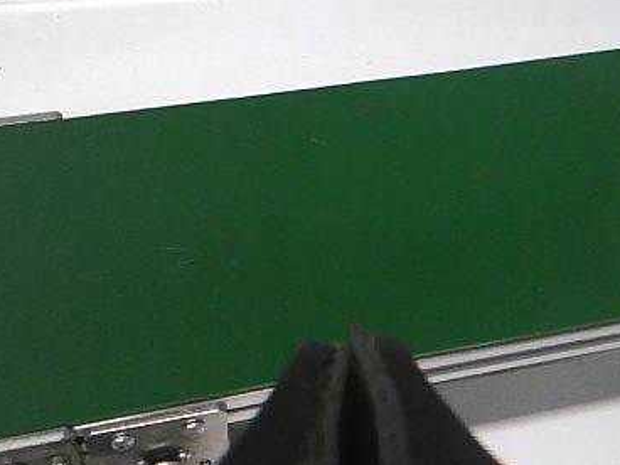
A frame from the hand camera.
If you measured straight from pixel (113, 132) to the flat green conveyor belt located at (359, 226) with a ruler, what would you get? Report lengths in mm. 120 mm
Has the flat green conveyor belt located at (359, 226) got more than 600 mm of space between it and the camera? no
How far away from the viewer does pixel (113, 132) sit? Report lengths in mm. 372 mm
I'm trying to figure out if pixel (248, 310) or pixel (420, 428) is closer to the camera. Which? pixel (420, 428)
